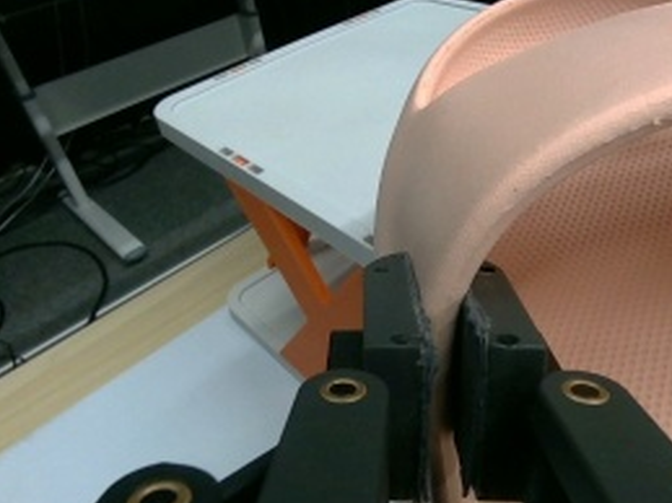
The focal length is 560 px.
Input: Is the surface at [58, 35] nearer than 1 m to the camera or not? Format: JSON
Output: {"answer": false}
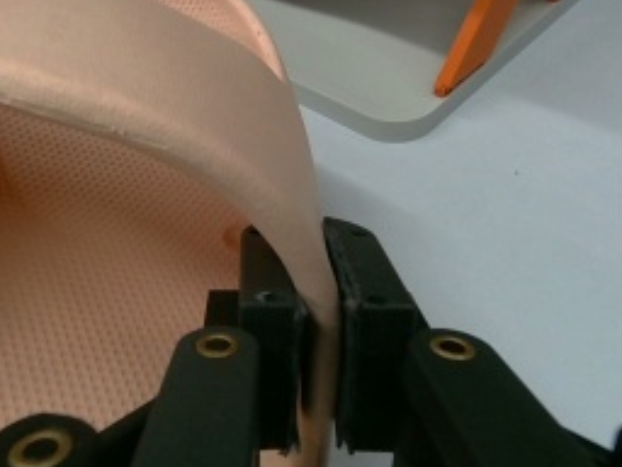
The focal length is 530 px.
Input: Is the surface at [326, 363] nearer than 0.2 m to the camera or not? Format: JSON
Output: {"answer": true}
